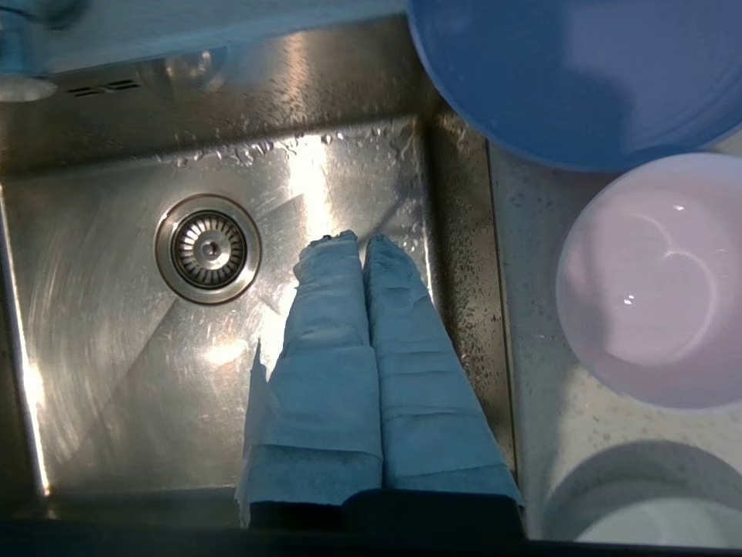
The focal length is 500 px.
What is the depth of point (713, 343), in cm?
26.0
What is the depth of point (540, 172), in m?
0.297
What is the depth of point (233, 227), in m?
0.556
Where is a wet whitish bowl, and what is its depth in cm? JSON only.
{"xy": [681, 273], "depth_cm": 27.0}
